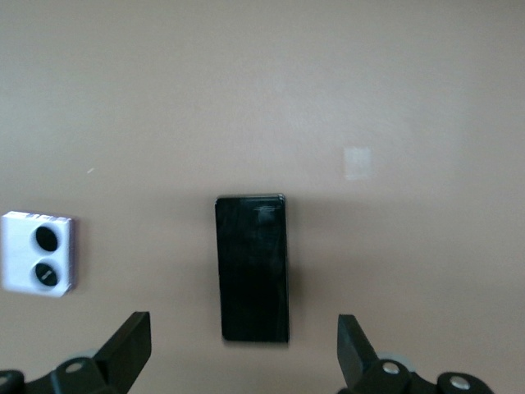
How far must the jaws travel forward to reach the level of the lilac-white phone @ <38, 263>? Estimated 17.6 centimeters.
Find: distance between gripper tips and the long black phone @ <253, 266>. I estimate 15.7 centimeters.
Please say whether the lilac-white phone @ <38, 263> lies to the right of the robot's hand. no
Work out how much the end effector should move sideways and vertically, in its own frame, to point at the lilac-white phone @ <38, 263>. Move the gripper 23.6 centimeters left and 2.1 centimeters down.
